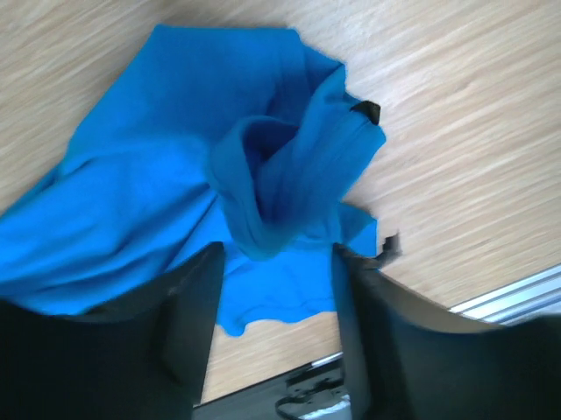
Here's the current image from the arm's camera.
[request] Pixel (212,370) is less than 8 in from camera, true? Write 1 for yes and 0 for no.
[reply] 0
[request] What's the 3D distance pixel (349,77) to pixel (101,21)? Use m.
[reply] About 0.149 m.
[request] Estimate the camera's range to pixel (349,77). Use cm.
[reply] 22.2 cm or so.
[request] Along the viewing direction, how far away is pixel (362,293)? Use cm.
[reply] About 9.8 cm.
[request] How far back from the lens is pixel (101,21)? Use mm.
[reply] Looks like 187 mm.
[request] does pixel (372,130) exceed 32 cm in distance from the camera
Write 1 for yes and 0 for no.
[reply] 0
